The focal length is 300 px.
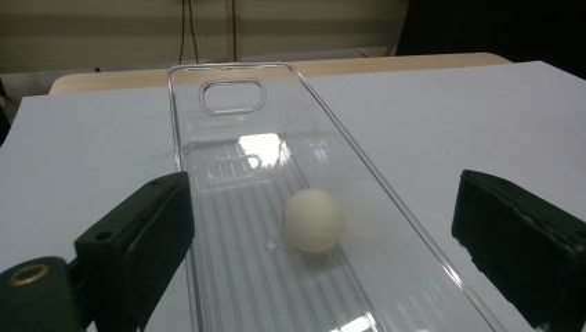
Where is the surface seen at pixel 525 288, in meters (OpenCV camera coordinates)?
(0.053, 0.028, 0.067)

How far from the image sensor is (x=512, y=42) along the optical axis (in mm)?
1060

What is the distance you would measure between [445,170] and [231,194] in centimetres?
20.1

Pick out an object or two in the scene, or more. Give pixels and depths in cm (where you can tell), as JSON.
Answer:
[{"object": "long clear plastic tray", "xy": [174, 139]}, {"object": "white ball", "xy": [314, 220], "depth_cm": 18.3}]

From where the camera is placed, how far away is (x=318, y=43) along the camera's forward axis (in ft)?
5.24

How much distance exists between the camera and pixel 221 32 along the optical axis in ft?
4.51

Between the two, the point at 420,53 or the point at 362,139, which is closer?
the point at 362,139

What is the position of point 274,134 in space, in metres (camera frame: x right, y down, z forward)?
(-0.019, -0.031, 0.297)

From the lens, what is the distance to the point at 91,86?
0.38 m

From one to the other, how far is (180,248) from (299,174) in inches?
7.21

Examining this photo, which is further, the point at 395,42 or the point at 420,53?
the point at 395,42

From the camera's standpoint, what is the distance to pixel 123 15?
1190 millimetres

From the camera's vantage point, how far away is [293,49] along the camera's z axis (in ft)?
5.13

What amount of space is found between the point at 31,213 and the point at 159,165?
0.09m

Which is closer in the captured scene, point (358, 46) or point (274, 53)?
point (274, 53)

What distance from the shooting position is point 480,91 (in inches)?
17.00

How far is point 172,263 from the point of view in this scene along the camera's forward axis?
0.253 ft

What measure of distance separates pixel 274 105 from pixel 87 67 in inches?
52.66
